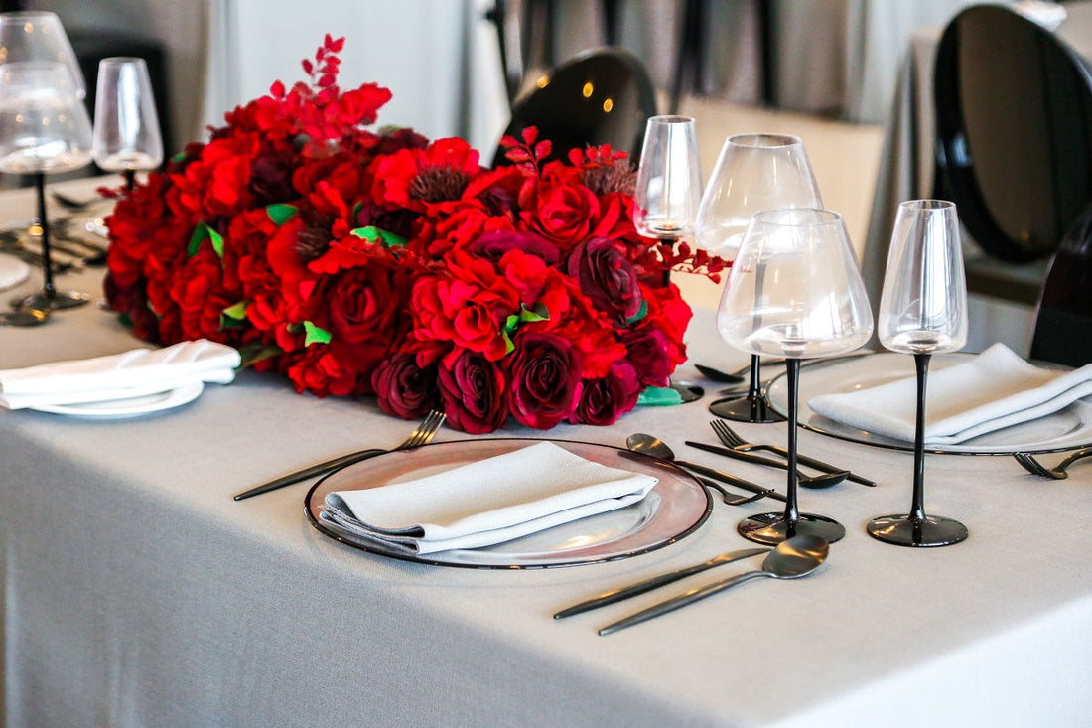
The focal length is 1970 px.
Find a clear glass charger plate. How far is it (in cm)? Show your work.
Location: (549, 543)
Endpoints: (307, 495), (707, 517)
Span in the image = √((707 − 307)² + (517 − 495)²) = 401 px
Physical span ≈ 31.9 cm
Depth = focal length × physical span ÷ span in the image = 1970 × 31.9 ÷ 401 = 156.7 cm
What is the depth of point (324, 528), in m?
1.563
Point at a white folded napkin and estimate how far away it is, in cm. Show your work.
Location: (483, 501)
Endpoints: (327, 520), (654, 478)
Span in the image = √((654 − 327)² + (520 − 478)²) = 330 px
Physical span ≈ 26.3 cm
Depth = focal length × physical span ÷ span in the image = 1970 × 26.3 ÷ 330 = 157.0 cm
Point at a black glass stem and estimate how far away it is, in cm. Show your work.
Location: (916, 514)
Endpoints: (916, 545), (923, 354)
Span in the image = √((923 − 916)² + (545 − 354)²) = 191 px
Physical span ≈ 15.2 cm
Depth = focal length × physical span ÷ span in the image = 1970 × 15.2 ÷ 191 = 156.8 cm
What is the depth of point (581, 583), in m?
1.466
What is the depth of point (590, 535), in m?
1.533
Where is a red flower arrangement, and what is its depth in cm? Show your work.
Location: (403, 262)
Endpoints: (115, 206), (687, 319)
Span in the image = √((687 − 115)² + (319 − 206)²) = 583 px
Physical span ≈ 55.3 cm
Depth = focal length × physical span ÷ span in the image = 1970 × 55.3 ÷ 583 = 186.9 cm
